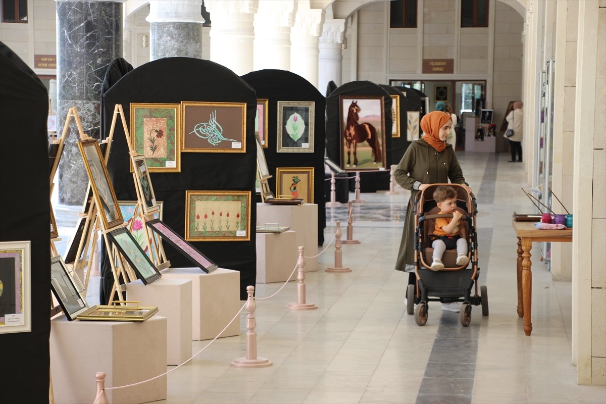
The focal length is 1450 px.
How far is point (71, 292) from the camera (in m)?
7.855
